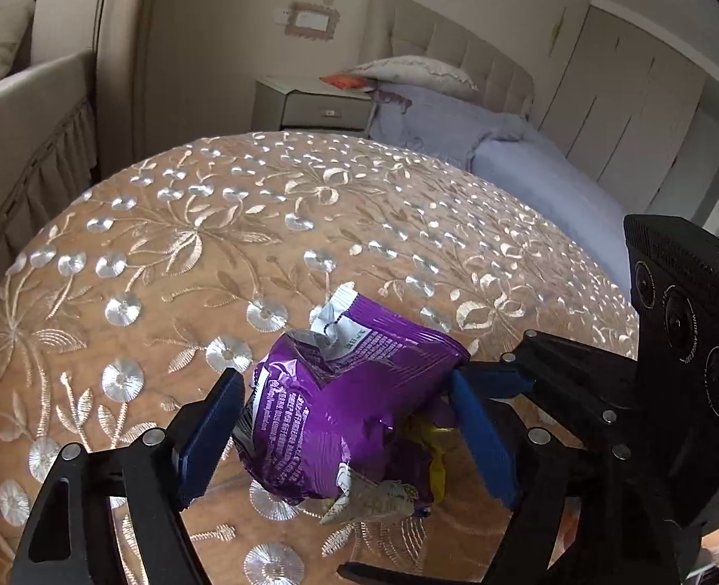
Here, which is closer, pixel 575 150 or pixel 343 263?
pixel 343 263

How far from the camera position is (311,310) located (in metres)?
0.19

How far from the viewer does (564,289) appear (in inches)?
12.45

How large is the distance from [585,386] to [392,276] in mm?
155

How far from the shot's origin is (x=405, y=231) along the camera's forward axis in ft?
0.94

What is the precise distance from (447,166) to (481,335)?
361mm

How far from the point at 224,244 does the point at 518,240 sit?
1.102ft

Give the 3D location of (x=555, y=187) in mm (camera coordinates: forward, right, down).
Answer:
(940, 711, -375)

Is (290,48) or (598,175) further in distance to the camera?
(598,175)

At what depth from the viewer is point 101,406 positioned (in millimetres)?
106

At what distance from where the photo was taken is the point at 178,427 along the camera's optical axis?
72 mm

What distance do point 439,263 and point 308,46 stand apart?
61.46 inches

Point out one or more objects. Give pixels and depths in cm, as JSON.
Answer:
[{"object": "embroidered round table", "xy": [250, 238], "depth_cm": 21.8}, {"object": "purple wrapper", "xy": [343, 413], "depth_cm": 8.2}]

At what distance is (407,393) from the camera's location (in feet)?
0.32

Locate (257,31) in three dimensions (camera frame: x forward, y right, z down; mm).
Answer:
(1027, -448, -1193)

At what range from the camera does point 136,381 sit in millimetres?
123

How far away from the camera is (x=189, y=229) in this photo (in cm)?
20.5

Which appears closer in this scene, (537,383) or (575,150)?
(537,383)
